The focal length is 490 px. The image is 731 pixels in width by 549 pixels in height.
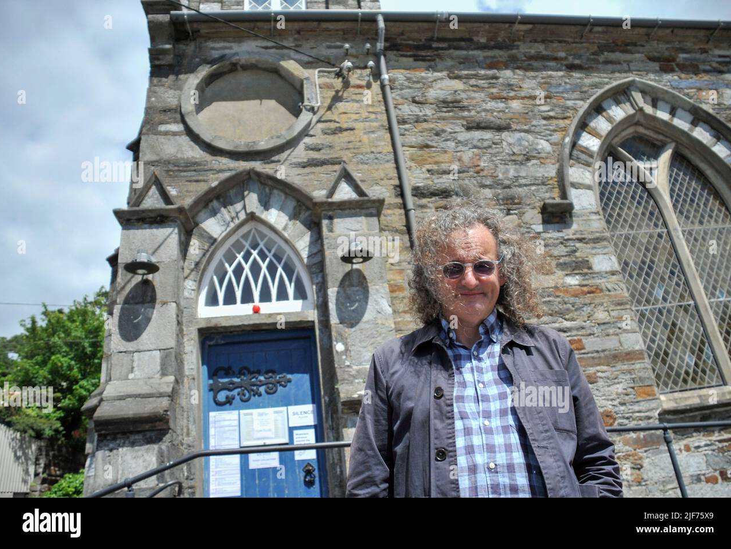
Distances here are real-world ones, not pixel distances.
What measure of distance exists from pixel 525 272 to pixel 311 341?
3.59 meters

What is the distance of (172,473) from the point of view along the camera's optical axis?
4.45 m

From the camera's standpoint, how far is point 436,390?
166 cm

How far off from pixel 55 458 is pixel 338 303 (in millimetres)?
19772

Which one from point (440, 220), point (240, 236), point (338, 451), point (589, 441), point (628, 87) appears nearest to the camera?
point (589, 441)

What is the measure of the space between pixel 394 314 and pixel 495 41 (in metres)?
4.31

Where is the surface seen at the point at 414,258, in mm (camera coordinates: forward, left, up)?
(2112, -209, 67)

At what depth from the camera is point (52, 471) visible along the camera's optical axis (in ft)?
61.8

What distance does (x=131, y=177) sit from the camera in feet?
18.7

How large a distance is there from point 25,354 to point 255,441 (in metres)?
25.3

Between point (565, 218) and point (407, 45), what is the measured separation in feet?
10.3

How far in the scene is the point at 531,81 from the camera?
6.73 meters

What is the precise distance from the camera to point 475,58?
22.2 ft

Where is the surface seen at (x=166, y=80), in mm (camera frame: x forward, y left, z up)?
(6237, 2499, 2437)

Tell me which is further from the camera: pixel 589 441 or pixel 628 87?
pixel 628 87

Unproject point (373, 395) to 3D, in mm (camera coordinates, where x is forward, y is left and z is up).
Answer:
(1767, -29, -432)

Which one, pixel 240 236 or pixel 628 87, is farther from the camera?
pixel 628 87

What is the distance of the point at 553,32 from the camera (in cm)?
702

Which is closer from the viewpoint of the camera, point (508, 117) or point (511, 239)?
point (511, 239)

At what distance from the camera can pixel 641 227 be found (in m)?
6.48

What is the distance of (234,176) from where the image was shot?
18.5ft

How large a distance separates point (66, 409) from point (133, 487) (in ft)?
66.0

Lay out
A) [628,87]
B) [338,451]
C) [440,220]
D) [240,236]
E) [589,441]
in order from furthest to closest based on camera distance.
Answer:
[628,87]
[240,236]
[338,451]
[440,220]
[589,441]
